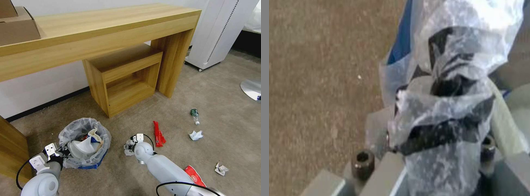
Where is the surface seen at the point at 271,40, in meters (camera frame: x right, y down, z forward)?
(-0.187, -0.063, 0.384)

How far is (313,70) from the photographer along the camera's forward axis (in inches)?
15.05

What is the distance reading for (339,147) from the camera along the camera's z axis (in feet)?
1.167

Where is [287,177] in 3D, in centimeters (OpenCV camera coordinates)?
(-13.7, 7.3, 32.9)

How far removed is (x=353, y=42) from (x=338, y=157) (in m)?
0.139

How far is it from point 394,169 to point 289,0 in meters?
0.391

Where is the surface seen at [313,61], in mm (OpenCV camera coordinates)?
(-127, -40, 387)

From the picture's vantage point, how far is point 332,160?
34.9 centimetres

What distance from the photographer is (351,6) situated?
43.6cm

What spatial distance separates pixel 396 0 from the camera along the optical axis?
0.463 meters

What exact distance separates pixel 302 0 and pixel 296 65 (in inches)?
3.64

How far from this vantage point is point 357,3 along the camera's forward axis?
0.441 metres

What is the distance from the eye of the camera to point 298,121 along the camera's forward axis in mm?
355

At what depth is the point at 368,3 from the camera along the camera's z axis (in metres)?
0.446

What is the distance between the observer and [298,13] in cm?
40.9

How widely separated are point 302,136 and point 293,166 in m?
0.030
